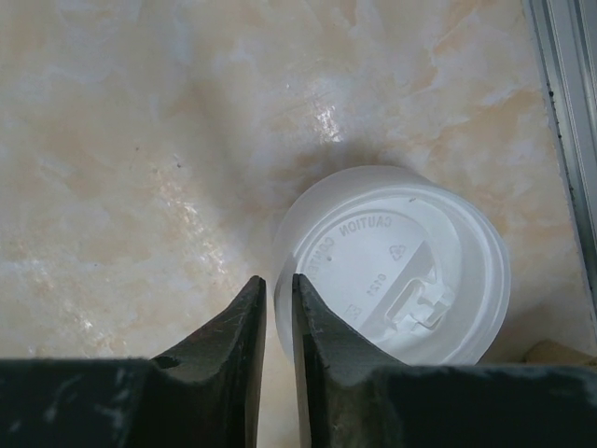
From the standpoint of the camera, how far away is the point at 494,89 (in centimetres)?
19.0

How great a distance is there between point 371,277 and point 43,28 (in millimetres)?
167

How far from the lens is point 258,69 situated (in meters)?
0.175

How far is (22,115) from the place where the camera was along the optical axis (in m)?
0.169

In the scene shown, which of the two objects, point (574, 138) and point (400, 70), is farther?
point (574, 138)

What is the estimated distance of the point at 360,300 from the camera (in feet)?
0.543

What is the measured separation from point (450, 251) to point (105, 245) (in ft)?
0.512

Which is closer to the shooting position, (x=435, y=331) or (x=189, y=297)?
(x=435, y=331)

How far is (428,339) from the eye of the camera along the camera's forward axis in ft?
0.565

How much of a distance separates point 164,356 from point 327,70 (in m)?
0.143

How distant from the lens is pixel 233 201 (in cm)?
19.2

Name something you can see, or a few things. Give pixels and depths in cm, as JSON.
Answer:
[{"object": "white sip lid", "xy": [397, 266], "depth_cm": 16.3}]

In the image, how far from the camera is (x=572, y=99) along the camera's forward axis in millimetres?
212

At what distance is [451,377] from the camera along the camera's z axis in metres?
0.033

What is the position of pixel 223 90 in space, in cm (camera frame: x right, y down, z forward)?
(-3.3, -5.9, 17.6)

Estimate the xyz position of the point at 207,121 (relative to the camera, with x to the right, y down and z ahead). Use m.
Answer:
(-0.041, -0.046, 0.179)

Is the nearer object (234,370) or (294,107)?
(234,370)

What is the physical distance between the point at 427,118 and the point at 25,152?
0.183m
